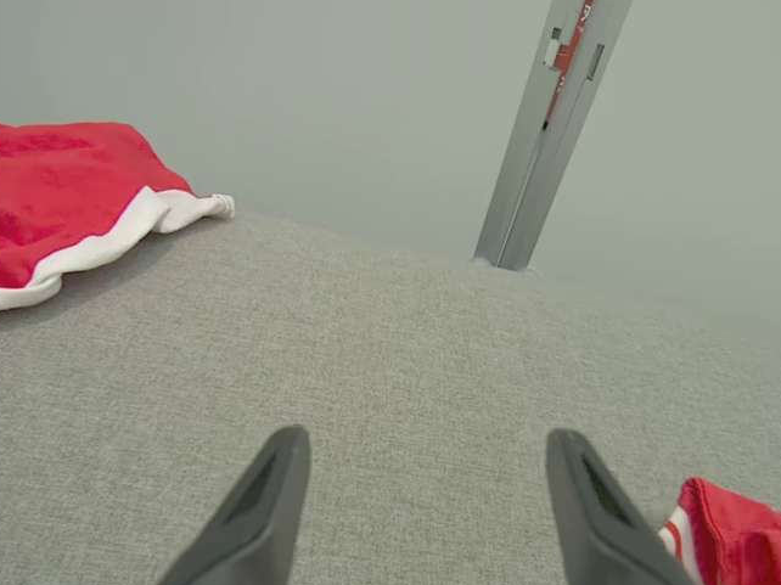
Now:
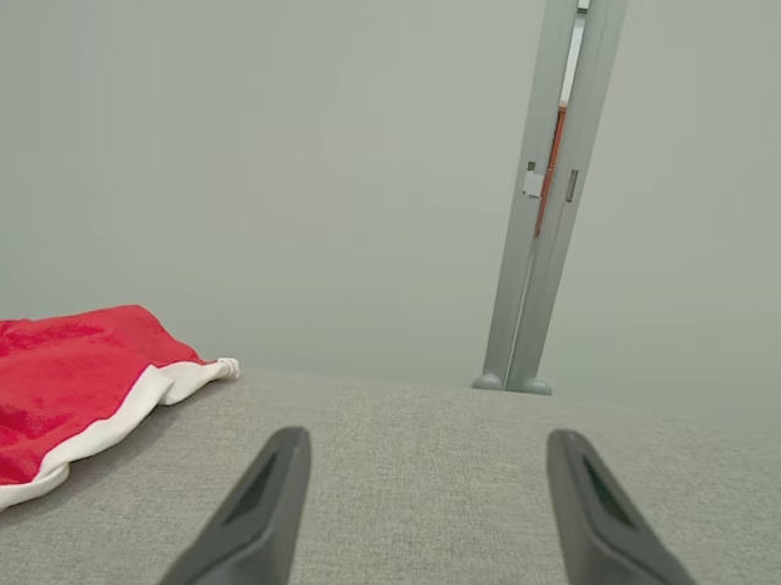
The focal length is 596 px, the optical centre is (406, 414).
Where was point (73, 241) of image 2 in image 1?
[49, 55]
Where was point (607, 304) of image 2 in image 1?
[611, 198]
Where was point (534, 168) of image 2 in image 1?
[559, 36]
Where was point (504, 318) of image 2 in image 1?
[504, 199]
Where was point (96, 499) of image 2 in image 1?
[90, 315]
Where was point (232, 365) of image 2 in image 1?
[228, 203]
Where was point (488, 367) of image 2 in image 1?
[481, 250]
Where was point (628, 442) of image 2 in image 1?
[621, 327]
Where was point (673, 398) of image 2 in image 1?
[658, 304]
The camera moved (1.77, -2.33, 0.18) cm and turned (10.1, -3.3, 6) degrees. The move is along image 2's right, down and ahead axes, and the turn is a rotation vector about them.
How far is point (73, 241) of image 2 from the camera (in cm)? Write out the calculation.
In image 1: (49, 55)
Lens distortion: too large to triangulate
Depth by eye ≈ 70.0 cm
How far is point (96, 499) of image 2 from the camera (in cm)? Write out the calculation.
In image 1: (90, 315)
Lens distortion: small
Without the rotation = (90, 315) rotated by (-10.1, 3.3, -6) degrees = (132, 453)
Disparity in y = 453 - 499 = -46 px
Pixels from centre = 453 - 414 = 39 px
Depth = (focal length · move down - pixels from centre · move ahead) / disparity = (596 · (-2.33) - 39 · 0.18) / (-46) = (-1388.68 - 7.02) / (-46) = -1395.7 / (-46) = 30.3 cm
